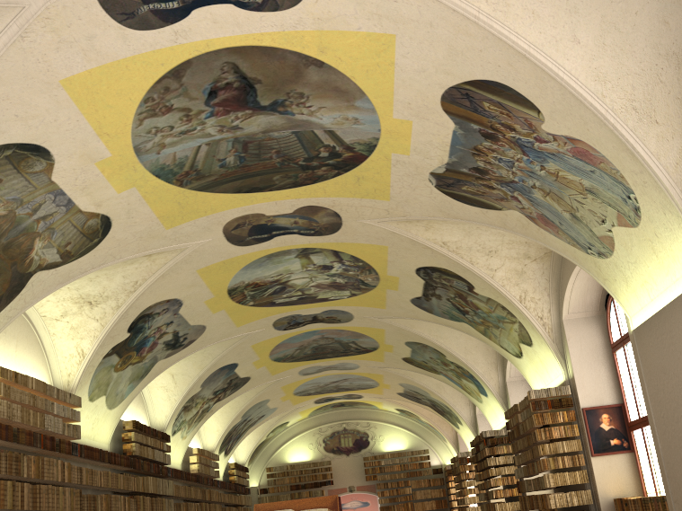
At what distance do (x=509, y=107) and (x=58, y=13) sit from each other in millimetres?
5712

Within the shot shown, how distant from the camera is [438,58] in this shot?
402 inches

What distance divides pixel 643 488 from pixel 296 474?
2685cm

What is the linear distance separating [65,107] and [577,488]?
13105 mm

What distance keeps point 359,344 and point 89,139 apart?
673 inches

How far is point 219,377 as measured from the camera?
26059mm

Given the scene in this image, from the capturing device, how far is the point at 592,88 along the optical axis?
9.64 metres

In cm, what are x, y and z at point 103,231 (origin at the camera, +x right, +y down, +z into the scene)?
(-414, -42, 1382)

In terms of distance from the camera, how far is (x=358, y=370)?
31.9 metres

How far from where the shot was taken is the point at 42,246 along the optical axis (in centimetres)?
1298

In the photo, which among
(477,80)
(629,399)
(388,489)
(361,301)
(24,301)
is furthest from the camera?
(388,489)

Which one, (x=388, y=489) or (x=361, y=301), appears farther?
(x=388, y=489)

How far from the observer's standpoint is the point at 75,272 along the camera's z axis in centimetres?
1438

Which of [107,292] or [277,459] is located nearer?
[107,292]

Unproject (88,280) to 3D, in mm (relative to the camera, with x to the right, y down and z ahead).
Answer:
(-5148, 513, 16079)

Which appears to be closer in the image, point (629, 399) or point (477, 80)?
point (477, 80)

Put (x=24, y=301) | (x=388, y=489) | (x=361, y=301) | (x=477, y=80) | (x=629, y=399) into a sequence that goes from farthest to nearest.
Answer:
(x=388, y=489), (x=361, y=301), (x=629, y=399), (x=24, y=301), (x=477, y=80)

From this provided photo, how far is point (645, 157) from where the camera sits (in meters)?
9.84

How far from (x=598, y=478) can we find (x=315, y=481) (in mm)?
26845

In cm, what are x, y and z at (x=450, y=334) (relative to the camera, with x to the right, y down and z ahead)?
(330, 239, 2406)

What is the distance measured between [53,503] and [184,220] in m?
5.98

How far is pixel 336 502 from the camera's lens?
11413mm

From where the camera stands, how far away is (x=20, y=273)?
1306 cm
